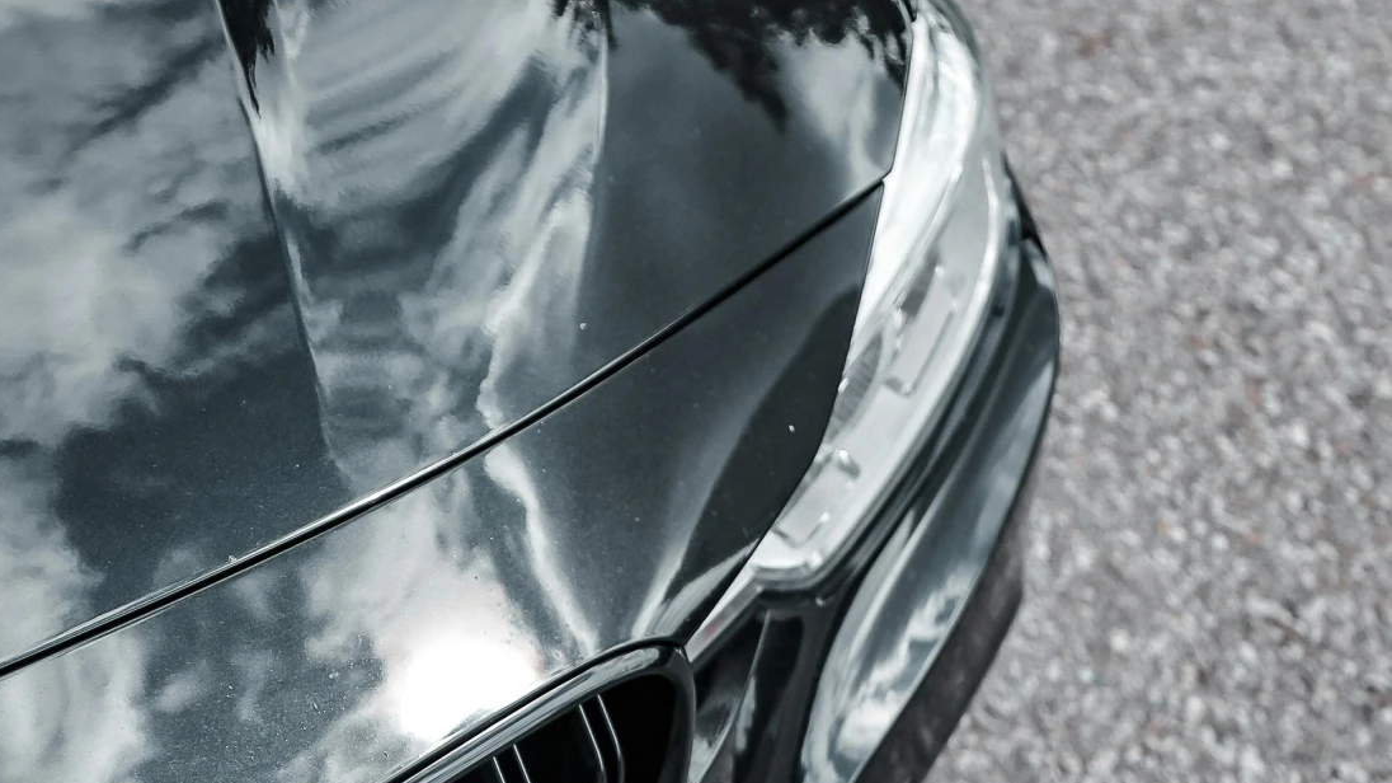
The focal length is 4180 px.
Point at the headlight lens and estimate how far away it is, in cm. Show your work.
Pixel: (903, 304)
Edge pixels: (808, 585), (969, 41)
Apparent size = sqrt((969 - 808)^2 + (585 - 41)^2) = 567 px
Real size ≈ 20.9 cm
Depth = focal length * real size / apparent size = 4180 * 20.9 / 567 = 154.1 cm
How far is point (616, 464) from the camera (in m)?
1.377
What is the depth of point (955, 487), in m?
1.541
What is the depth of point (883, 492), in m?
1.481
